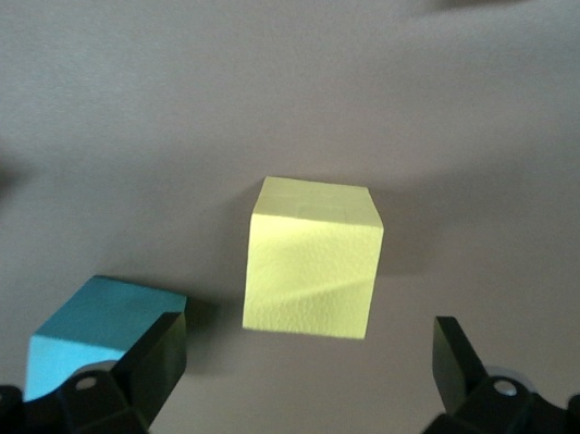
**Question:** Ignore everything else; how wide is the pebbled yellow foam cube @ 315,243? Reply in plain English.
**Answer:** The pebbled yellow foam cube @ 315,243 has a width of 60 mm.

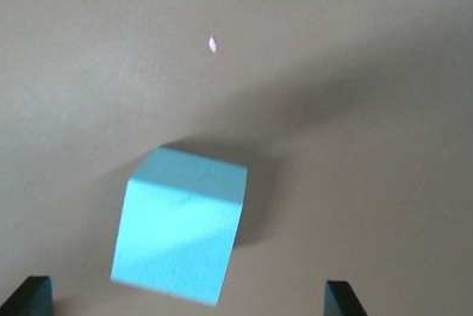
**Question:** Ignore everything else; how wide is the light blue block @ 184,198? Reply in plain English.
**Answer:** The light blue block @ 184,198 has a width of 59 mm.

